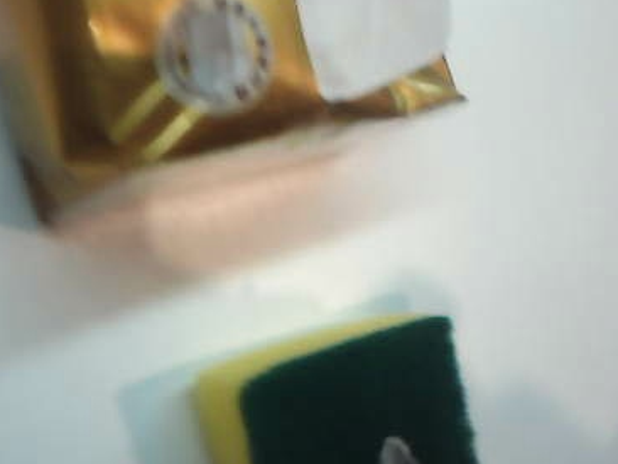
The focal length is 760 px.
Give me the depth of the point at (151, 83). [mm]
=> 145mm
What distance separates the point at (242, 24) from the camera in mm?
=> 148mm
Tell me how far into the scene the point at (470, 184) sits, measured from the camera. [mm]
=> 270mm
